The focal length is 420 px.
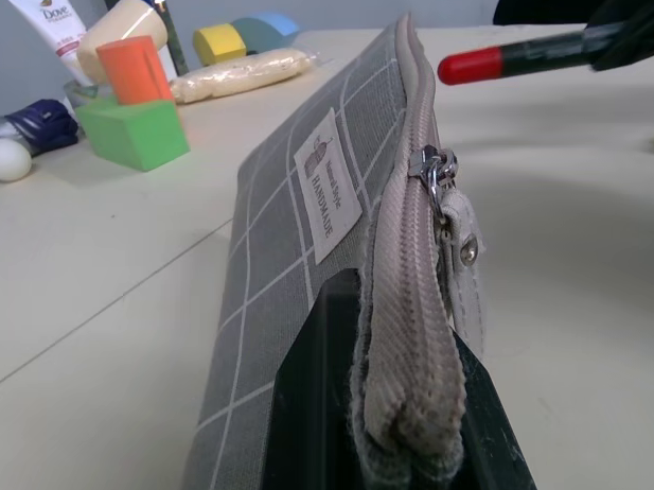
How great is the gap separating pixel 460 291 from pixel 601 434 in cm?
8.6

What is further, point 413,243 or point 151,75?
point 151,75

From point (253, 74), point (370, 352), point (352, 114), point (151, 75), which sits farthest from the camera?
point (253, 74)

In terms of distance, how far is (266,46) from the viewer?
664 mm

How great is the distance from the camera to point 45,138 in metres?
0.452

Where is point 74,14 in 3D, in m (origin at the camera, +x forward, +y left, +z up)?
(0.464, 0.281, 0.258)

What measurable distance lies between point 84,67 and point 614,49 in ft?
1.532

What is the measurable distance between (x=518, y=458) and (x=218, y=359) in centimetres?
12.4

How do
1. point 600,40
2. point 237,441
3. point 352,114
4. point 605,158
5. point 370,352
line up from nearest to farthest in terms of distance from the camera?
point 370,352
point 237,441
point 352,114
point 600,40
point 605,158

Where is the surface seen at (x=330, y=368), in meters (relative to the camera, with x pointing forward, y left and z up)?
(0.065, -0.001, -0.019)

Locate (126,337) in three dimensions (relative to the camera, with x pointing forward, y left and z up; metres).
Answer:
(0.202, 0.097, -0.045)

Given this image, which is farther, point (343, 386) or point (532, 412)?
point (532, 412)

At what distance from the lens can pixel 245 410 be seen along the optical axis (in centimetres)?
12.3

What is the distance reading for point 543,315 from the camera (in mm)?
171

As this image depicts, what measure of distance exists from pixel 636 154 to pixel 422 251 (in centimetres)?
27.6

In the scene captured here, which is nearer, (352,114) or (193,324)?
(352,114)

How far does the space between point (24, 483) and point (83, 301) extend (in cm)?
10.5

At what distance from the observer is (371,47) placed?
0.166m

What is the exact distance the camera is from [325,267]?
123mm

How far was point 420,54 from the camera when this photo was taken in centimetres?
13.4

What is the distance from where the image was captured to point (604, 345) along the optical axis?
156mm

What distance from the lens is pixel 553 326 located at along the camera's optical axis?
166 mm

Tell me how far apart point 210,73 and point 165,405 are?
1.498 feet
